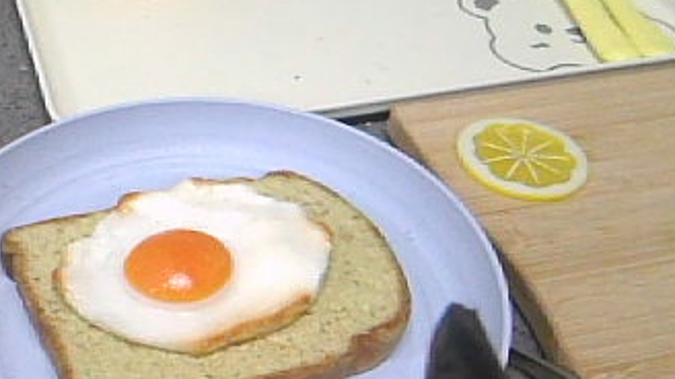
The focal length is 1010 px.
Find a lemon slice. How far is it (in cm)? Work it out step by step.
Position in the image: (525, 159)
Endpoints: (459, 158), (585, 158)
Size in pixels = 585 - 459 = 126 px
Physical size ≈ 5.8 cm
Distance = focal length · physical size / size in pixels = 1010 · 5.8 / 126 = 46.5 cm
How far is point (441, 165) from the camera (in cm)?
45.7
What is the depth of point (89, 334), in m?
0.36
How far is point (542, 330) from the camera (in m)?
0.39
